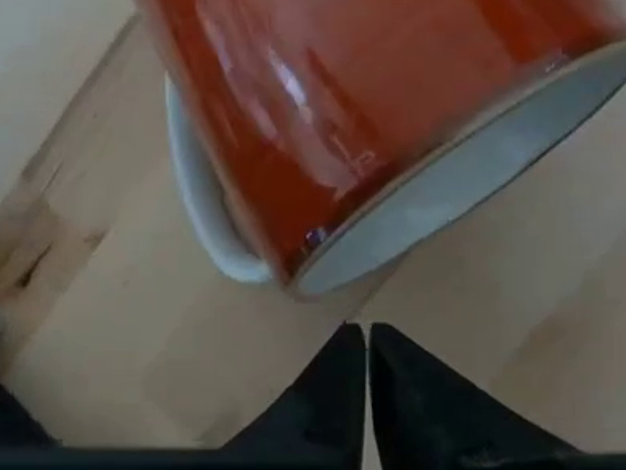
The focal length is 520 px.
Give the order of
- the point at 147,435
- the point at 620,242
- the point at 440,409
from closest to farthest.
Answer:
1. the point at 440,409
2. the point at 620,242
3. the point at 147,435

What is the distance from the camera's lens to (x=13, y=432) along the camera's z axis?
202mm

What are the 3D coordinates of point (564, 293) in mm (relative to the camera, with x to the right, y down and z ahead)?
(82, 19, 167)

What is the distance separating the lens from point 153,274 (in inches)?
7.87

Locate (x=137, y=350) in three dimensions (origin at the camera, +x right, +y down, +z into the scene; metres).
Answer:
(-0.068, 0.045, 0.201)

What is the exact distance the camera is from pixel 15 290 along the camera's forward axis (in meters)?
0.214

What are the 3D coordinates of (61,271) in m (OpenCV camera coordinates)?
(-0.100, 0.015, 0.209)

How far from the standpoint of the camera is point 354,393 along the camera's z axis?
0.239 feet

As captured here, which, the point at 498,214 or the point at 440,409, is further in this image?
the point at 498,214

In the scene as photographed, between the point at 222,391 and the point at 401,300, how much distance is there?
0.246 ft

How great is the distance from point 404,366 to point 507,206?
0.106 metres

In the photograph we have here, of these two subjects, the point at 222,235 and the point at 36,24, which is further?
the point at 36,24

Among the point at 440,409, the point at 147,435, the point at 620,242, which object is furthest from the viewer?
the point at 147,435

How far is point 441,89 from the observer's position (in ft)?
0.236

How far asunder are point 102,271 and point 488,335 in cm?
14.6

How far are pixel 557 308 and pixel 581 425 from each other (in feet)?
0.129

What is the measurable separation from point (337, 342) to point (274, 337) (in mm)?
100

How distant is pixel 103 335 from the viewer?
0.205 meters

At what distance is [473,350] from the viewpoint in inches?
6.79

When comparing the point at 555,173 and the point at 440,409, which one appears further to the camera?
the point at 555,173

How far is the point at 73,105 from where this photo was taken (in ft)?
0.684

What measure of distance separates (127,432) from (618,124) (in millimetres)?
207

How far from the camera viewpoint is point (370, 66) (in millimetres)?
74
